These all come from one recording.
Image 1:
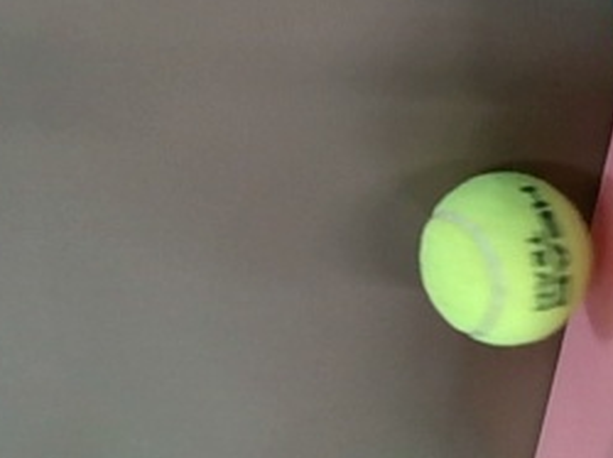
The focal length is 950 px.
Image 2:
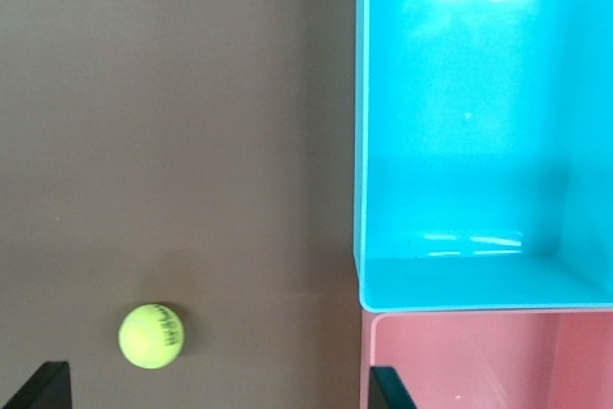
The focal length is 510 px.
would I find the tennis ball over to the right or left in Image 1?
right
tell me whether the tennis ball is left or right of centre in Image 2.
left
